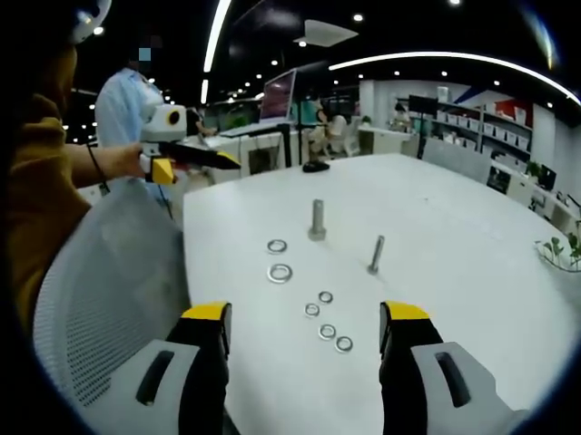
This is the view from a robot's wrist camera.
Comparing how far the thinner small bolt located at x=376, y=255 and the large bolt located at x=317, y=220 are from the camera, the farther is the large bolt.
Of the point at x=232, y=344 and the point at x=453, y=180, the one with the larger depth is the point at x=453, y=180.
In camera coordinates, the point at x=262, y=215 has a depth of 41 centimetres.
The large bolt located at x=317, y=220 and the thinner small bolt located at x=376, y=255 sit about 11 centimetres from each other.
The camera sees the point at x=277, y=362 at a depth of 15 centimetres.
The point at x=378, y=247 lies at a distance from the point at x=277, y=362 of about 18 centimetres.
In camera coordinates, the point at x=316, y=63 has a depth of 142 centimetres.
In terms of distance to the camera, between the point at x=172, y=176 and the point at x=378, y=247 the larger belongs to the point at x=378, y=247.
